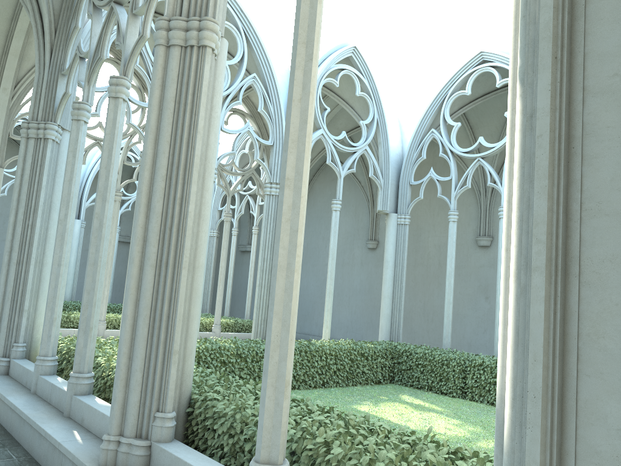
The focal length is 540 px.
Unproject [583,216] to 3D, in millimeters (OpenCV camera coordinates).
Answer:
(902, -53, 1780)

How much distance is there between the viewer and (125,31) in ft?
20.4

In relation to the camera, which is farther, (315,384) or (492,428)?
(315,384)

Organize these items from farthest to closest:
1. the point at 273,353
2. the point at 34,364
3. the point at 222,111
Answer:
the point at 222,111, the point at 34,364, the point at 273,353

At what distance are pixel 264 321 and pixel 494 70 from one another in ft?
24.9

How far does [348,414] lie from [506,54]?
10272mm

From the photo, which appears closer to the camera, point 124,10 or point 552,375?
point 552,375

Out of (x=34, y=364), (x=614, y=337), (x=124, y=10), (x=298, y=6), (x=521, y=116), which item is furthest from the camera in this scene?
(x=34, y=364)

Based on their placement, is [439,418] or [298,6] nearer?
[298,6]

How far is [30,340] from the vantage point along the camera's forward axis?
7.95 m

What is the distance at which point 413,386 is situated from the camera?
37.1 feet

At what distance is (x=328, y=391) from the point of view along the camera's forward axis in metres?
10.1

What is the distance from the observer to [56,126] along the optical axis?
8078 millimetres

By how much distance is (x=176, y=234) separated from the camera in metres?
4.39

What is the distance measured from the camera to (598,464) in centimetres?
164

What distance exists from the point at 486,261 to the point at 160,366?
13741 mm

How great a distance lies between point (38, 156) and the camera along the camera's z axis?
8037 millimetres

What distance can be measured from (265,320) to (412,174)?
5556 mm

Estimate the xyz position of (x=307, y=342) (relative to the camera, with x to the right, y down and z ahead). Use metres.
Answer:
(-0.05, 2.09, 10.26)

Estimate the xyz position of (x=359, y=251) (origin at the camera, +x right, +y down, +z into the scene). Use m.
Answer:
(1.85, 0.70, 20.42)

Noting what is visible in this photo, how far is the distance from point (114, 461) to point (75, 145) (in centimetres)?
428

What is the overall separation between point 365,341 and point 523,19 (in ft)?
33.5

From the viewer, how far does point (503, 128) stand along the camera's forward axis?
15.4 m
